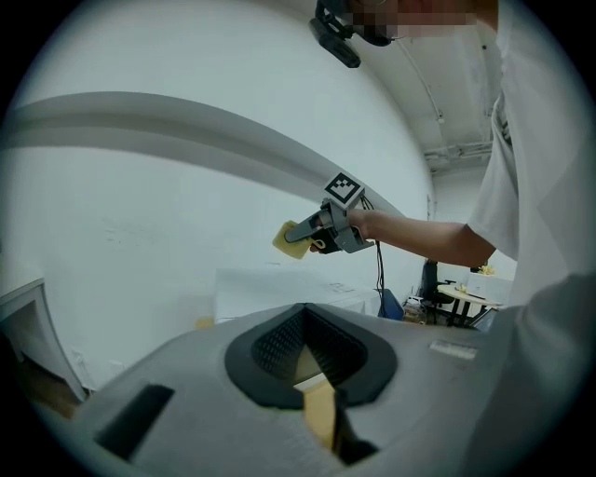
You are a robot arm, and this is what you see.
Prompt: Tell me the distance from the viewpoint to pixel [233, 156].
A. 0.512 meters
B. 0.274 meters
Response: A

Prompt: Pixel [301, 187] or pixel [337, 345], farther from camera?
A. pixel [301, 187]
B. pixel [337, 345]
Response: A

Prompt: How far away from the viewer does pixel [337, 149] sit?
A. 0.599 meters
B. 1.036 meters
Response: A

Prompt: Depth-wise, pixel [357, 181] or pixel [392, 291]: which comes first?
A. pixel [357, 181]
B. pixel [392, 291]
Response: A

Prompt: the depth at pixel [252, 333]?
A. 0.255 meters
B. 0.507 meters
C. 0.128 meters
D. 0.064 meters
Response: D

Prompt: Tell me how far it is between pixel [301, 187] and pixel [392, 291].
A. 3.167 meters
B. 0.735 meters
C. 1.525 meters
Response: C

